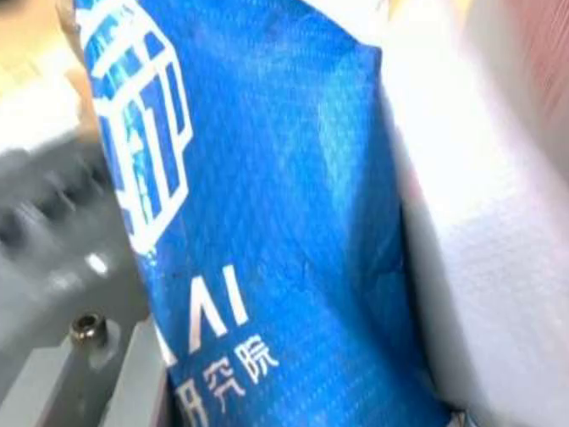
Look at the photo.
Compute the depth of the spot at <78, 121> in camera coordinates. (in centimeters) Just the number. 32.9
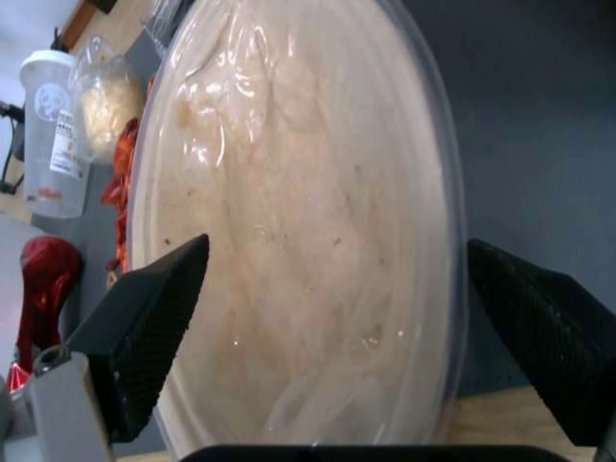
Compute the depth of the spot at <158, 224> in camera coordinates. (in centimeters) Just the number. 17.3
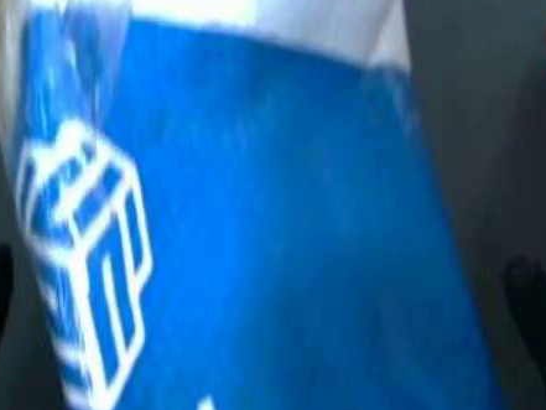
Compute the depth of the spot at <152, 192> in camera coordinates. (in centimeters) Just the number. 8.5
